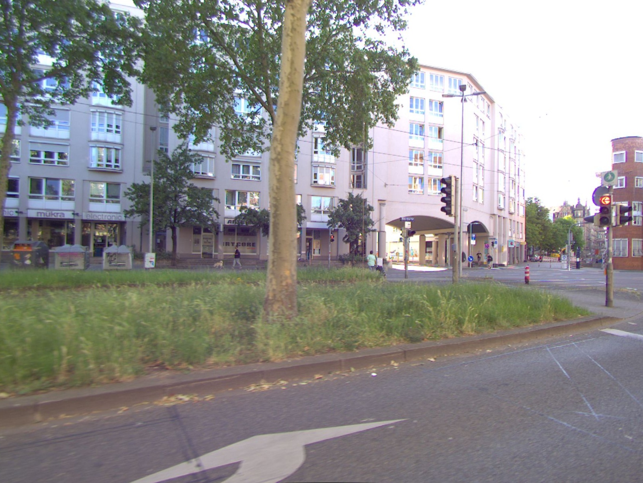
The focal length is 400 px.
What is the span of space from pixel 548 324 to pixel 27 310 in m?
8.58

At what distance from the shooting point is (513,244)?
195 feet

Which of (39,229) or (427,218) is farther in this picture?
(427,218)

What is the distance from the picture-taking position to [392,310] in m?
6.86

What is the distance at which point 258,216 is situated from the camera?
30633 millimetres

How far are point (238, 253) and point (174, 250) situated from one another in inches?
244

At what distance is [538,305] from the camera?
779 centimetres

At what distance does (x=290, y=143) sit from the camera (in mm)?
6311

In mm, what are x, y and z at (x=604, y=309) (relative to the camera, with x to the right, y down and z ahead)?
(7120, 1635, 9765)

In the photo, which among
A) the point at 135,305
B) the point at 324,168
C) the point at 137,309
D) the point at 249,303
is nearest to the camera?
the point at 137,309

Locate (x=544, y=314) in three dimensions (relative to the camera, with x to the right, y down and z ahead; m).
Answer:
(4.38, 1.38, 7.66)

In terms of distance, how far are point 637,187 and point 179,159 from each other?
5935cm

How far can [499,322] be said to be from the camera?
6812mm

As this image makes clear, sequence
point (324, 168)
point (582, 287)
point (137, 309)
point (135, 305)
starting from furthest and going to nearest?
point (324, 168) > point (582, 287) > point (135, 305) > point (137, 309)

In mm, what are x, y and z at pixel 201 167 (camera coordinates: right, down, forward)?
(-10255, -6089, 34283)

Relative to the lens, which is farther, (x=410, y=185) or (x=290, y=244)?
(x=410, y=185)

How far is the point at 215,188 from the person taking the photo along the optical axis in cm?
3491

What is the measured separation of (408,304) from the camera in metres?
7.07

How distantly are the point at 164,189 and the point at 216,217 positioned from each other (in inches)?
284

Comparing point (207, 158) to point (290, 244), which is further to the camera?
point (207, 158)

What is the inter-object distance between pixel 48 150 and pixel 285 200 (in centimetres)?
3802

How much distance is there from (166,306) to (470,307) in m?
5.30

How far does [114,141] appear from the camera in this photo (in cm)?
3234
